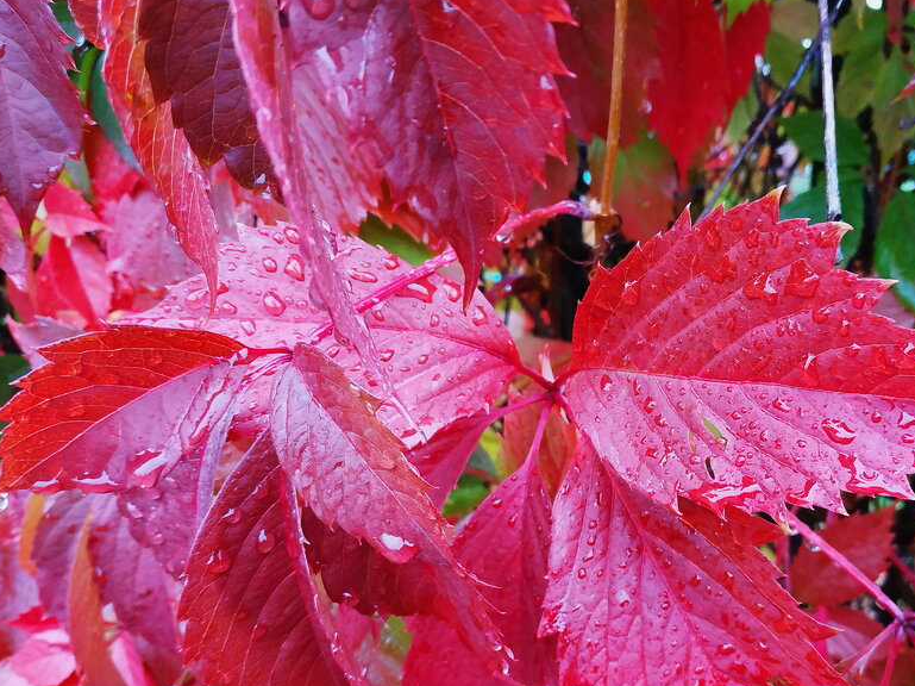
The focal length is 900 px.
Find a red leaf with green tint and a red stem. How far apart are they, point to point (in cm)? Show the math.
Red leaf with green tint: at (764, 370), depth ≈ 14.8 cm
Red stem: at (846, 567), depth ≈ 19.6 cm
Offset in the image plane ≈ 5.0 cm
Depth offset = 19.6 − 14.8 = 4.8 cm
Total distance = √(offset in the image plane² + depth offset²) = √(5.0² + 4.8²) = 6.9 cm
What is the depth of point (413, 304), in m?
0.177
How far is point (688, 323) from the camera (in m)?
0.155
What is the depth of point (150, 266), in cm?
28.1
